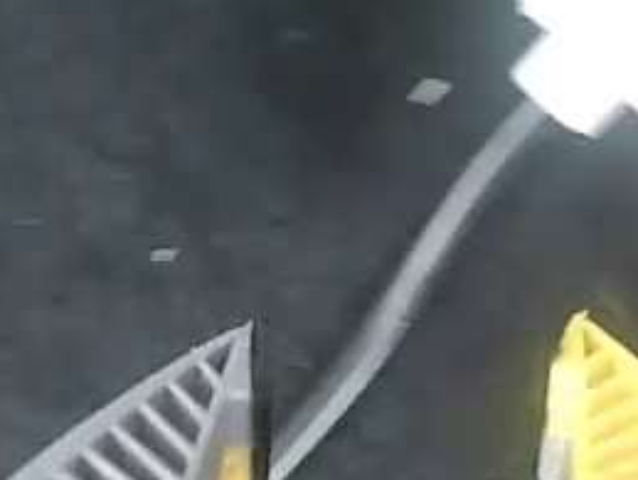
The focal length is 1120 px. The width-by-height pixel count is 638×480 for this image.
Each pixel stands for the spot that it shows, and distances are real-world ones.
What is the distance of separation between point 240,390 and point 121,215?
0.142 ft

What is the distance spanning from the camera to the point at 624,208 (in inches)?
5.55

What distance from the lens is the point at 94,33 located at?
0.463 feet

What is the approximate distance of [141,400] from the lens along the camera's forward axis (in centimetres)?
11.0

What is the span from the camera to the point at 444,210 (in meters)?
0.144

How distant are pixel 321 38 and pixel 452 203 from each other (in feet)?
0.088

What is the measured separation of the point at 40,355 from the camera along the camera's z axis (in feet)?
0.510

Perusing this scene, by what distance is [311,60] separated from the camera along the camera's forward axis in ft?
0.458

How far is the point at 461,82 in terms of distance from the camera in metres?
0.138

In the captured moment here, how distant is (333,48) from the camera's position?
0.455 feet

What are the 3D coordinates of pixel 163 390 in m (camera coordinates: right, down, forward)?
(-0.015, 0.015, 0.113)

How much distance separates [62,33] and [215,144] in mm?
23

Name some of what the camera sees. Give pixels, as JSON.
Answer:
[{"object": "black cord", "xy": [412, 281]}]

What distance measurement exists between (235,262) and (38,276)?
0.087ft

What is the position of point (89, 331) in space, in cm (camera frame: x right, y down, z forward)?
(-3.1, 1.2, 15.4)
